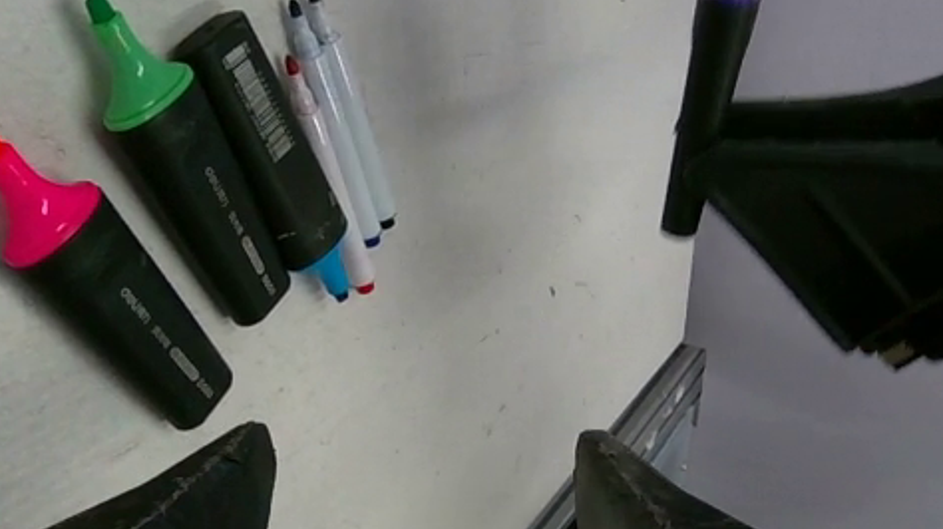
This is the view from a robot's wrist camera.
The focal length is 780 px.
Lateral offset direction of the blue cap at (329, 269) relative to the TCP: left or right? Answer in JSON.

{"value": "left"}

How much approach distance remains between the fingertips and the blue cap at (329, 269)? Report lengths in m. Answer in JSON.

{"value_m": 0.105}

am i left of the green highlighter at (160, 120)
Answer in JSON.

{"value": false}

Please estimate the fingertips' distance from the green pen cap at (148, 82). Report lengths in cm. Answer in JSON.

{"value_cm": 11.0}

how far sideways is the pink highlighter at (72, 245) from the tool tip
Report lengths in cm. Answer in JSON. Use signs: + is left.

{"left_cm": 7.9}

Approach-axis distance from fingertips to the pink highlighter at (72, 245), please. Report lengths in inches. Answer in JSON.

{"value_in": 1.9}

